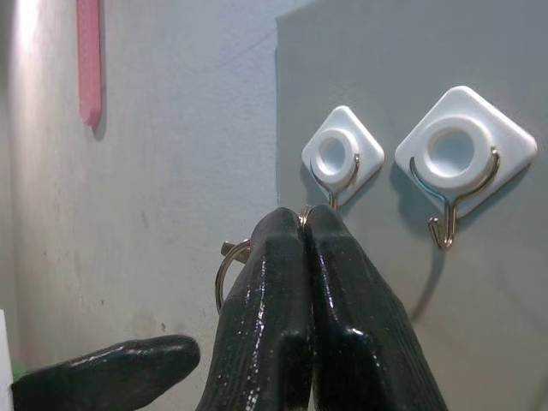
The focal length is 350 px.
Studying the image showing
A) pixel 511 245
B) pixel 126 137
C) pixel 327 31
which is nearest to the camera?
pixel 511 245

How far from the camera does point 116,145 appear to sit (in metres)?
0.48

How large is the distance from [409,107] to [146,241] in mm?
363

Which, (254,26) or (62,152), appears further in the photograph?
(62,152)

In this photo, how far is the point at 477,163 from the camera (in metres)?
0.13

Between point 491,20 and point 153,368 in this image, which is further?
point 153,368

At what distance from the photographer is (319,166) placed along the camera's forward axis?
188 mm

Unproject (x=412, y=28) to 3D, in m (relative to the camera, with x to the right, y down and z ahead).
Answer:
(0.061, -0.077, 0.153)

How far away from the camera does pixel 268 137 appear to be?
23.8 centimetres

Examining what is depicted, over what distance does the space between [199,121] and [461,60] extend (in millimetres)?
226

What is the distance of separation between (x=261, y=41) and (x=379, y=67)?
0.346ft

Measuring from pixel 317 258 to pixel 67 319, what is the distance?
95.1 centimetres

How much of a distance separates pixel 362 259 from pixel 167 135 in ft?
1.08

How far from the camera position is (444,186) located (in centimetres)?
13.9

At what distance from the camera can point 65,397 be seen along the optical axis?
0.15 meters

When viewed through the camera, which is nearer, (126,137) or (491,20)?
(491,20)

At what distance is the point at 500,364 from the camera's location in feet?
0.43

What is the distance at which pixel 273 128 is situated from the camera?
0.767 ft

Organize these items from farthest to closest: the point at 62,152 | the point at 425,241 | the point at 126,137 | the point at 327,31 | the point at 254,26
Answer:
1. the point at 62,152
2. the point at 126,137
3. the point at 254,26
4. the point at 327,31
5. the point at 425,241

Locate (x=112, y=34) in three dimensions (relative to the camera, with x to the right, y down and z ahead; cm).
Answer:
(-21.8, -22.4, 46.2)

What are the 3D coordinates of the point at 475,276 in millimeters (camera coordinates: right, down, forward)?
(79, 30, 137)

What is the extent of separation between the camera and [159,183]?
38.9 centimetres
